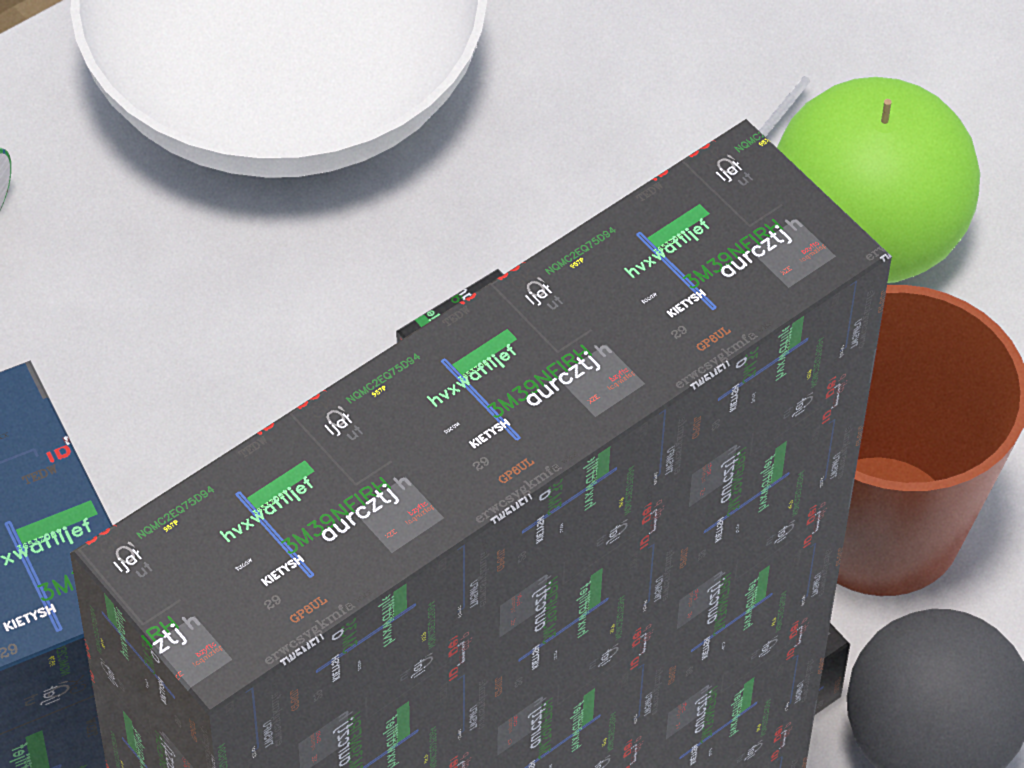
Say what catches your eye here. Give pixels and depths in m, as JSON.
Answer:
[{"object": "cup", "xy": [928, 434], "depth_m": 1.168}]

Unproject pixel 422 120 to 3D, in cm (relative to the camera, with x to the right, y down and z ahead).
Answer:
(-3.0, -8.9, 121.9)

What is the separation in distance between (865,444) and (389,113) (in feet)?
0.69

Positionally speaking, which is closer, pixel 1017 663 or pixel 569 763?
pixel 569 763

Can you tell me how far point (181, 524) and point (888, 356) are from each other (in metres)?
0.39

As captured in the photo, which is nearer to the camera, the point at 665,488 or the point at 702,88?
the point at 665,488

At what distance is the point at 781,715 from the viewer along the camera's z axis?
1.02 metres

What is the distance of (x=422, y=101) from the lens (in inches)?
49.14

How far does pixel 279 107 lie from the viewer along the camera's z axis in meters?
1.26

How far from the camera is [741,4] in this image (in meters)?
1.30

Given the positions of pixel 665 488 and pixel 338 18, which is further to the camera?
pixel 338 18

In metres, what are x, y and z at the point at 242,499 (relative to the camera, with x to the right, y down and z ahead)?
(-0.061, 0.026, 0.815)

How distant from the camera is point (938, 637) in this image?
1.09 meters

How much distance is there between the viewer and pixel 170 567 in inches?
31.68

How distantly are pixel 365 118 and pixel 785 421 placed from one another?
409mm

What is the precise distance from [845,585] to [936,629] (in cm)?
7.4

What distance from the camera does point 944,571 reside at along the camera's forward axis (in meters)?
1.16

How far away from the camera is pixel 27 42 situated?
1.28m
